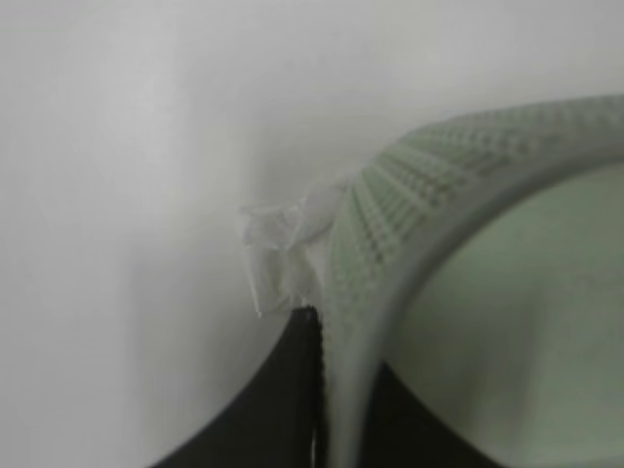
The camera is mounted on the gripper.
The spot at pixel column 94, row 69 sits 0.175 metres from the camera.
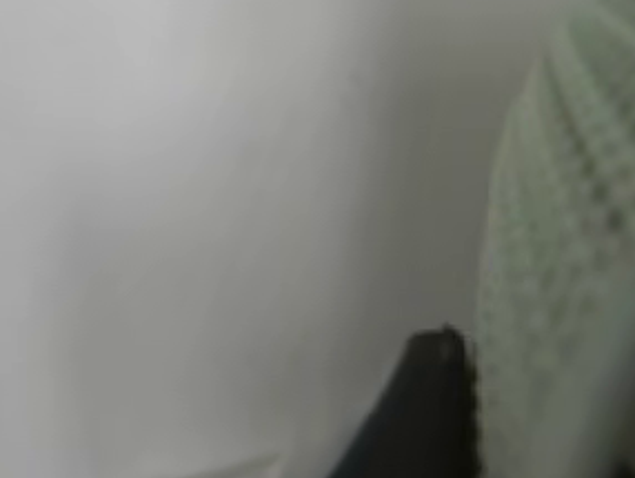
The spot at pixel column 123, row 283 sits 0.192 metres from the camera.
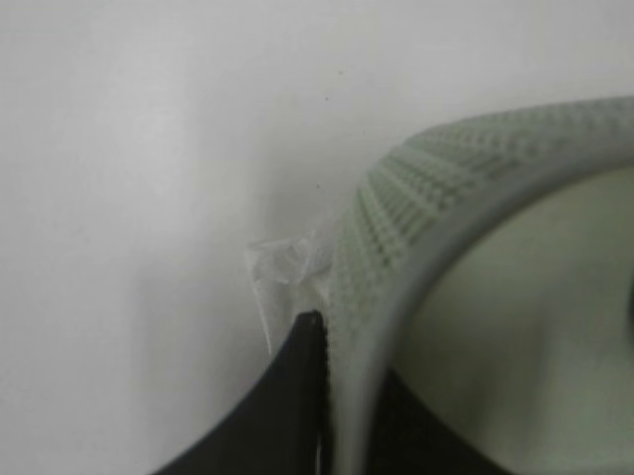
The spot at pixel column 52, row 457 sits 0.200 metres from the camera.
